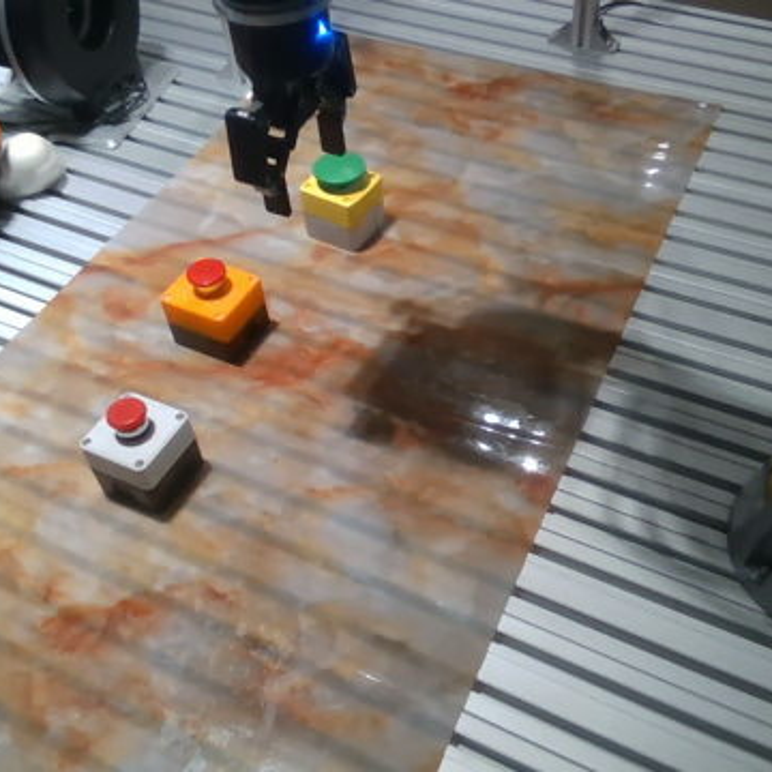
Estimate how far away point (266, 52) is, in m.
0.71
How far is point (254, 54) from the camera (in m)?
0.72
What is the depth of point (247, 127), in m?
0.73
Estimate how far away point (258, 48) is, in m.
0.71
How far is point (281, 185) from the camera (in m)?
0.78
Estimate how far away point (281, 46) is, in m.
0.71
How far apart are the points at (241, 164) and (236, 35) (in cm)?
9.3
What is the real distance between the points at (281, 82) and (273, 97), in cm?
1.3
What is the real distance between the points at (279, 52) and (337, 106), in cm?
11.5
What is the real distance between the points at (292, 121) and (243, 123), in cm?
4.6
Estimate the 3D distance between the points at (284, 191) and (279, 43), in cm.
12.3
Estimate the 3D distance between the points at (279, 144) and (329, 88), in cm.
6.8
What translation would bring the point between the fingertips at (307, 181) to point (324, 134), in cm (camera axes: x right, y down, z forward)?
1.3, -4.3, 1.3
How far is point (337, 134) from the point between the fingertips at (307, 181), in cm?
4.9
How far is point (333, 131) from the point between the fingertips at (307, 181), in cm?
4.9
